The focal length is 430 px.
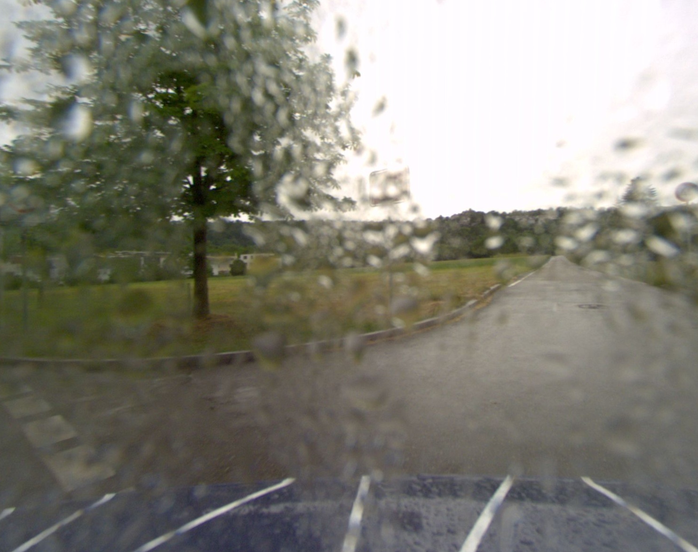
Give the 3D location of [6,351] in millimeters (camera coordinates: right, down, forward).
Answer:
(-6139, 1341, 8031)

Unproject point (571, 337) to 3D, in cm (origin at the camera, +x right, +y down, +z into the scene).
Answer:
(329, 90, 621)

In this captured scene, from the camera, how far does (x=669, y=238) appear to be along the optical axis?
2672 inches

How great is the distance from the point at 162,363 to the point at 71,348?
2616mm

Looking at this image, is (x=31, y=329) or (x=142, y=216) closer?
(x=142, y=216)

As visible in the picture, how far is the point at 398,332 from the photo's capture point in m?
7.15

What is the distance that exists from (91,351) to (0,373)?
125cm

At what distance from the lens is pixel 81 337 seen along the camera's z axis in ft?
29.7

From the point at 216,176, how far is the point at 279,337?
12.3 feet

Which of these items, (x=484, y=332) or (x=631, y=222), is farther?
(x=631, y=222)

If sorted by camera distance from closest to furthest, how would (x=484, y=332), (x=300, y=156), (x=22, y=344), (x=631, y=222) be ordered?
1. (x=484, y=332)
2. (x=300, y=156)
3. (x=22, y=344)
4. (x=631, y=222)

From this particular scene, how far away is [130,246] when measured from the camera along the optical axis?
7246 mm

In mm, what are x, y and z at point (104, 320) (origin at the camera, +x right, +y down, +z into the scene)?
(-6218, 1105, 11245)

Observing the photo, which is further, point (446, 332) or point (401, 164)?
point (401, 164)

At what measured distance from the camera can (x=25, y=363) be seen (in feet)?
23.5

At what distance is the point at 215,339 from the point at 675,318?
26.5 feet

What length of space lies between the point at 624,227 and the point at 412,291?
74220mm

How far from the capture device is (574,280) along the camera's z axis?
14.8 metres

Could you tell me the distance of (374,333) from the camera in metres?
8.09

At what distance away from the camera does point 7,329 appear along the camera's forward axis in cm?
1067

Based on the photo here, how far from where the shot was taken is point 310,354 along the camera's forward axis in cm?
650

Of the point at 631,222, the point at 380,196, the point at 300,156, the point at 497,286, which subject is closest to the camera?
the point at 300,156

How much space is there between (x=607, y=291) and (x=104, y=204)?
1229 centimetres
